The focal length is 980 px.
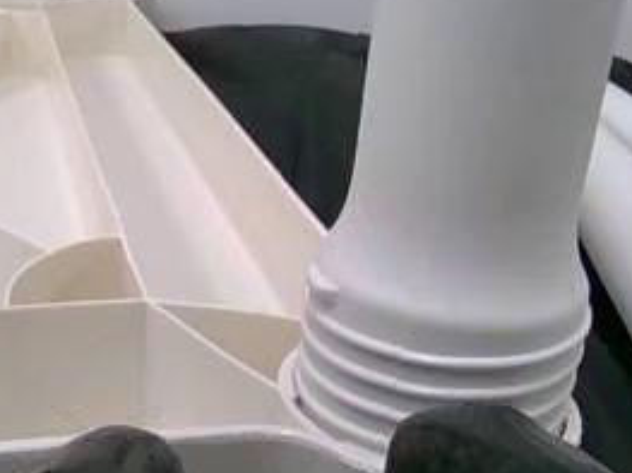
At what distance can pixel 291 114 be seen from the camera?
1.539 feet

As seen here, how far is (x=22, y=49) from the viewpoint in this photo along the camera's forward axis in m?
0.520

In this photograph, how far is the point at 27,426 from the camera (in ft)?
0.634

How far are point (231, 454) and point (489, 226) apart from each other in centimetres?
5.3

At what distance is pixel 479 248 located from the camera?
150mm

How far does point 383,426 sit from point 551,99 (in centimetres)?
5.5

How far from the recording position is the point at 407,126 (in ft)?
0.483

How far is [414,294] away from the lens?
0.497 feet

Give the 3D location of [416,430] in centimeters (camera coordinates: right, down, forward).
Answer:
(1.0, 2.0, 9.7)

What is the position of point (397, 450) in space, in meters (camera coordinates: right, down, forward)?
(0.008, 0.022, 0.101)

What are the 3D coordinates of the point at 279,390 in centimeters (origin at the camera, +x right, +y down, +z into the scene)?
(-0.7, 2.7, 16.9)

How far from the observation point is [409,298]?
15.1 cm

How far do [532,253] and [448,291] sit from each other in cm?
1.4

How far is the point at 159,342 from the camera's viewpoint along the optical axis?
0.633 feet

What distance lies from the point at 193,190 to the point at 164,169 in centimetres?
2.7

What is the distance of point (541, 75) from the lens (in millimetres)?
140

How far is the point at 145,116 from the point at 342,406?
0.314 meters
